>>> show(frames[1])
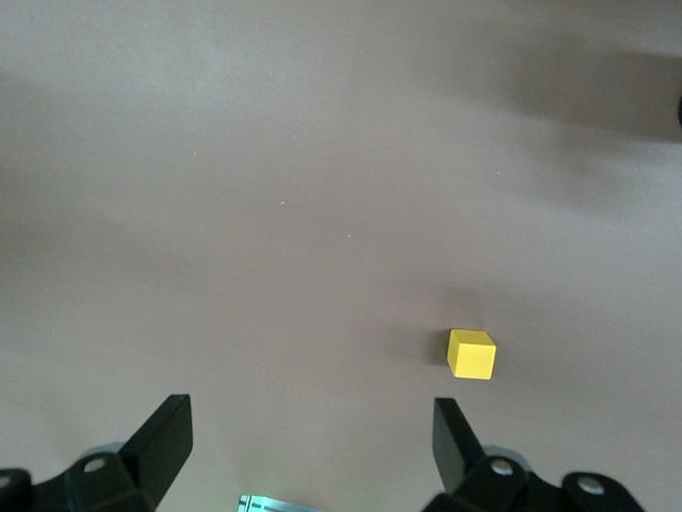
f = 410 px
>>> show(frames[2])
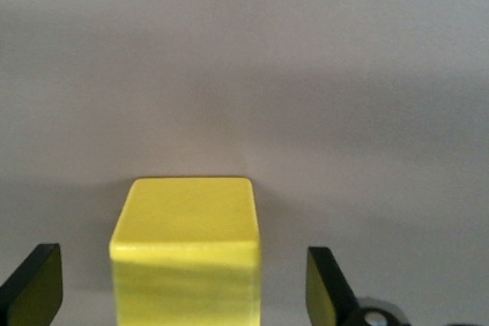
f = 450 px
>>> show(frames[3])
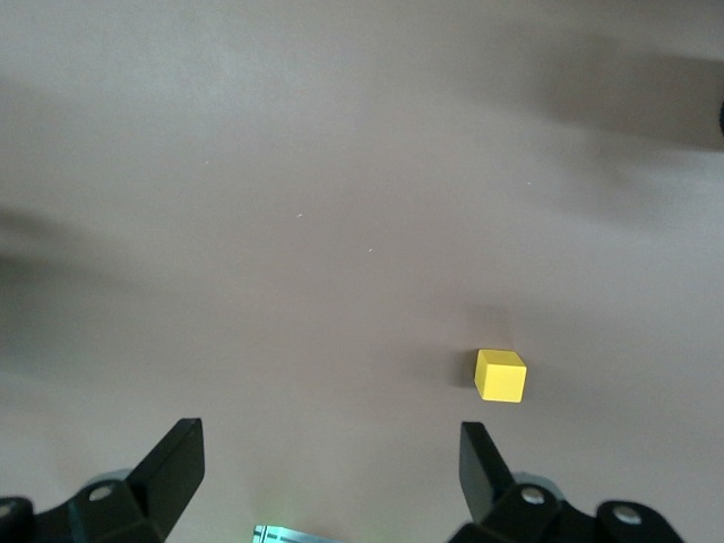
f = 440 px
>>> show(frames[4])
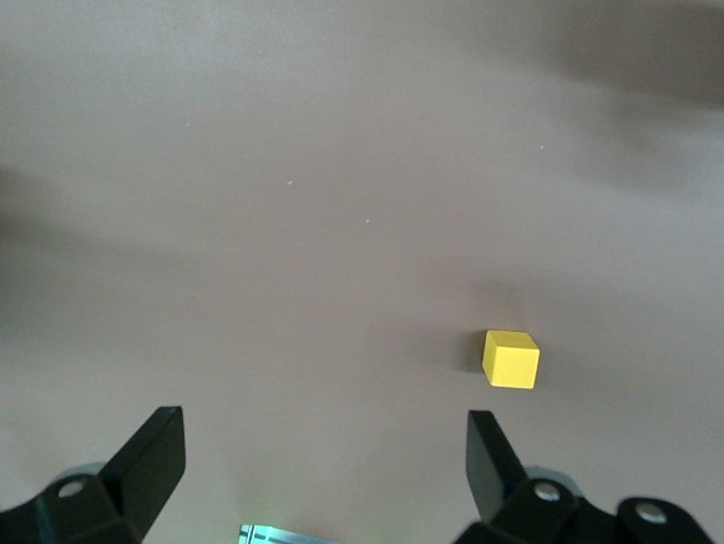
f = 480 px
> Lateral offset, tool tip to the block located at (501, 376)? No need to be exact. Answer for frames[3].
Right by 19 cm.
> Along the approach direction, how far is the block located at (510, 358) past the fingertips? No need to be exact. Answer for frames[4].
37 cm.
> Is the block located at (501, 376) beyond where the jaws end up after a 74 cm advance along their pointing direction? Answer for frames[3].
No.
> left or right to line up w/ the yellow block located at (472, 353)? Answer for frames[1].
Right.
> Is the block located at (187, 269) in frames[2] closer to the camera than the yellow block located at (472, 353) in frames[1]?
Yes.
